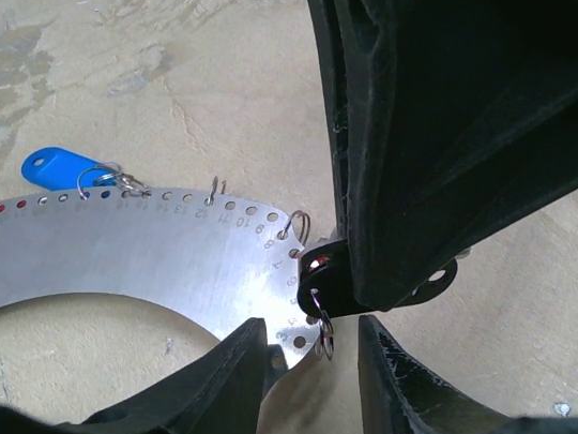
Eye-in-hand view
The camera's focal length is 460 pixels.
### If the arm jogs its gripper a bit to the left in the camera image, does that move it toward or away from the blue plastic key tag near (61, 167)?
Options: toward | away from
toward

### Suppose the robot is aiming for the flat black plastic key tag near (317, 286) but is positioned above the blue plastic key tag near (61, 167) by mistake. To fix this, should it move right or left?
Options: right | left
right

